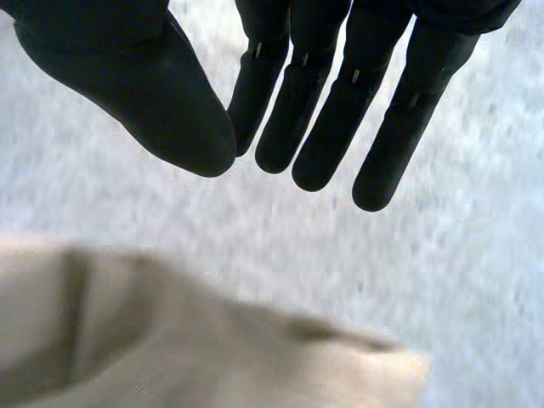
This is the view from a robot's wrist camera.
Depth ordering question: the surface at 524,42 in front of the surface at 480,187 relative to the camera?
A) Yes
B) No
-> B) No
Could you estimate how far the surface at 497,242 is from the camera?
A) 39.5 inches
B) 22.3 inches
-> B) 22.3 inches
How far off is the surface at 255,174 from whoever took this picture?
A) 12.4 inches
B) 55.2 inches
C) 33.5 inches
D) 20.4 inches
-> D) 20.4 inches
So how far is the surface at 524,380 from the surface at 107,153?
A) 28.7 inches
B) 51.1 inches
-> A) 28.7 inches
